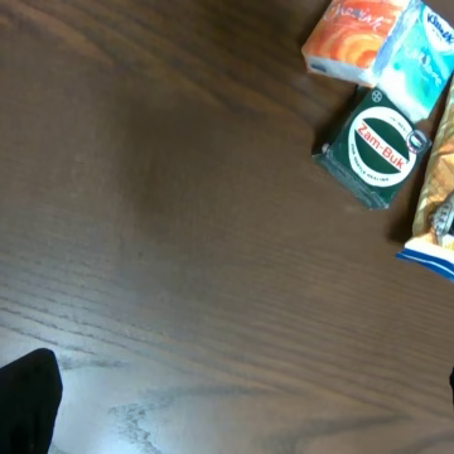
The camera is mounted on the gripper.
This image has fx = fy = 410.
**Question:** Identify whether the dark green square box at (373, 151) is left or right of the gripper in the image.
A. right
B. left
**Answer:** A.

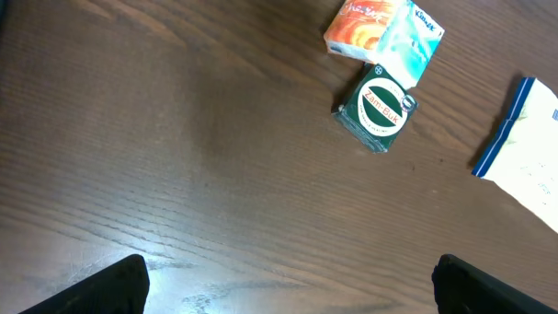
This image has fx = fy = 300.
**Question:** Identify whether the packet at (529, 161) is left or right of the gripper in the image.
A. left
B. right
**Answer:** B.

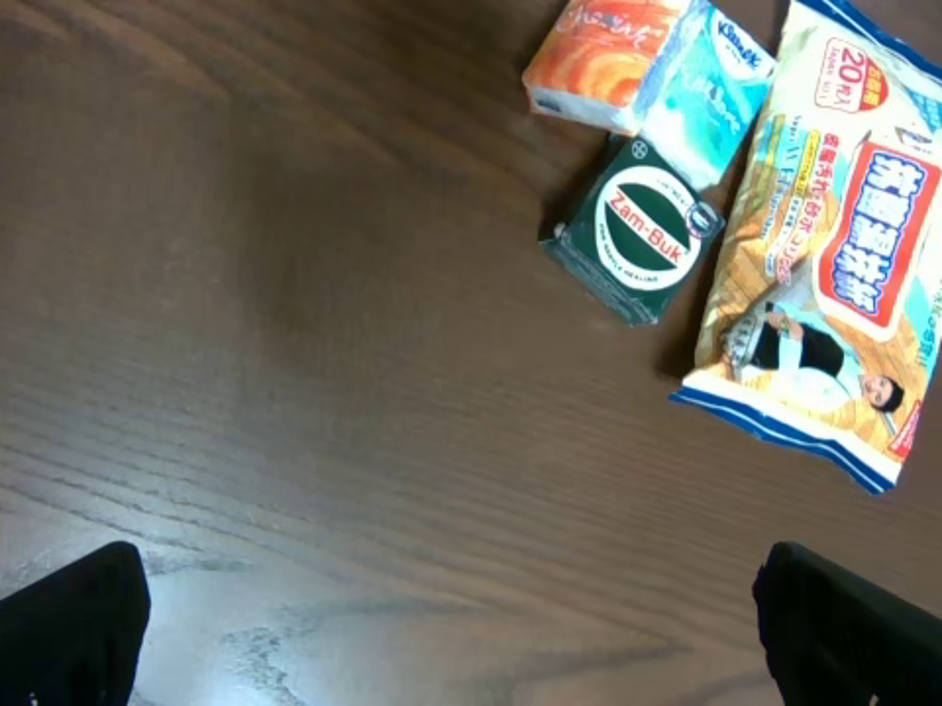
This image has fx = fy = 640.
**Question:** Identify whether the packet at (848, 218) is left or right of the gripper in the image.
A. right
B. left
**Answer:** A.

